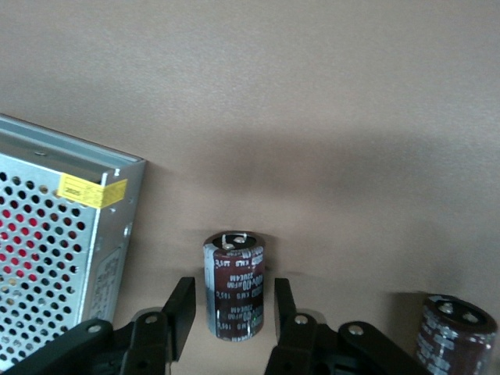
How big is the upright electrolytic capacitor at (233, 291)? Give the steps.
Actual span ≈ 5.2 cm
Opposite edges: (233, 231), (233, 341)
Span in pixels = 341 - 231 = 110 px
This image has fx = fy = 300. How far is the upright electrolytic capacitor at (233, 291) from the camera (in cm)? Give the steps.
Distance = focal length · actual span / span in pixels = 300 · 5.2 / 110 = 14.2 cm
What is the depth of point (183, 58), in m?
0.14
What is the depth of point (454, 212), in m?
0.15
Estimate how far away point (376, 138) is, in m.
0.14
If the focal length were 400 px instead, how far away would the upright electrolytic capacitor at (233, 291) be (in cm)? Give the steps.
Distance = focal length · actual span / span in pixels = 400 · 5.2 / 110 = 18.9 cm
